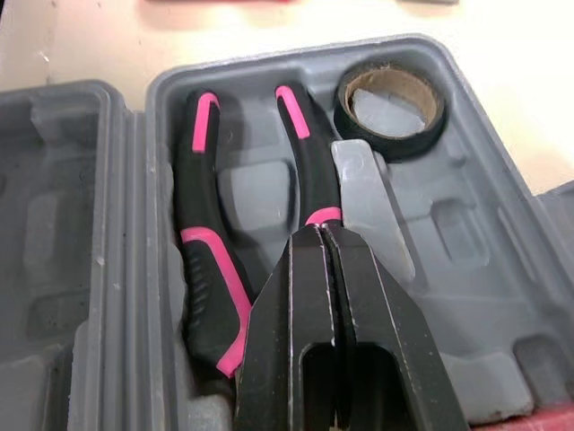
Input: Is the tape roll located at column 391, row 110 at less than 22 cm from the camera? Reply YES or NO.
Output: YES
Input: Has point column 183, row 182 got more than 6 cm of space between it and the camera? Reply YES or NO.
Output: YES
Input: What is the distance between the camera and point column 524, row 409?
Output: Around 8.4 cm
Input: Point column 547, row 222 is how far from the camera?
Output: Around 9.9 cm
Input: How much deeper does point column 227, row 172 sit in the image than point column 105, row 223?
Output: Around 2.9 cm
Input: Please report the distance between the lens and point column 137, row 64.
Output: Around 16.5 cm
Input: Find the depth of point column 453, row 78.
Output: Around 12.6 cm
Input: Judging from the image, how far is point column 183, row 182 from the tape roll located at column 391, row 110?
Output: Around 8.1 cm
